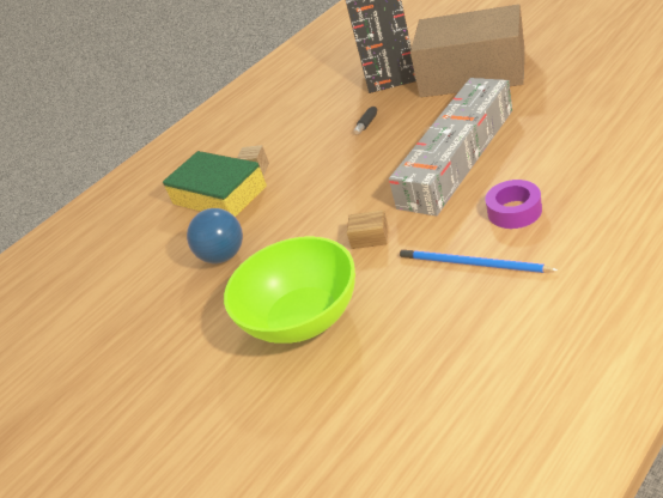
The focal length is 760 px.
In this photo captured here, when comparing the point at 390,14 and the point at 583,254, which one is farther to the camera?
the point at 390,14

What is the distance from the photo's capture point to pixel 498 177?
0.773 meters

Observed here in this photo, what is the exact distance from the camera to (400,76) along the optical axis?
0.963m

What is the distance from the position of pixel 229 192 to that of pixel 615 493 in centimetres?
49.9

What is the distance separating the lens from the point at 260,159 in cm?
88.6

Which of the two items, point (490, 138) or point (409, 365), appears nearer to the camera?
point (409, 365)

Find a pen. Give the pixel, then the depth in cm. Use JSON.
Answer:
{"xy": [475, 261], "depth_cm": 67.9}

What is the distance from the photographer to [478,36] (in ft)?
2.889

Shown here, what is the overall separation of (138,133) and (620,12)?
2.017 metres

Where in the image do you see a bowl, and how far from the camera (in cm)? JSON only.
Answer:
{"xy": [291, 290], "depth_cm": 71.6}

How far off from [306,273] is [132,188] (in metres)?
0.340

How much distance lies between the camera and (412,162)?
2.501 feet

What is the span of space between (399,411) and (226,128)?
1.784ft

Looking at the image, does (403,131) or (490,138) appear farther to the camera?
(403,131)

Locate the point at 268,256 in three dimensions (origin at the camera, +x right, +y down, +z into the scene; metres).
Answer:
(-0.059, 0.007, 0.713)

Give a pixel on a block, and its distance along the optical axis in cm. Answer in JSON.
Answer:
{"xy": [368, 229], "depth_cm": 72.8}

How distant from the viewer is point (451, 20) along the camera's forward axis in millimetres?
930

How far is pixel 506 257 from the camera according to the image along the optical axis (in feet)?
2.234

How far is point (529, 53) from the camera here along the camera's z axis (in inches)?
37.41

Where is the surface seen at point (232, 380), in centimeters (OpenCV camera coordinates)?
(-8.5, 11.3, 65.4)
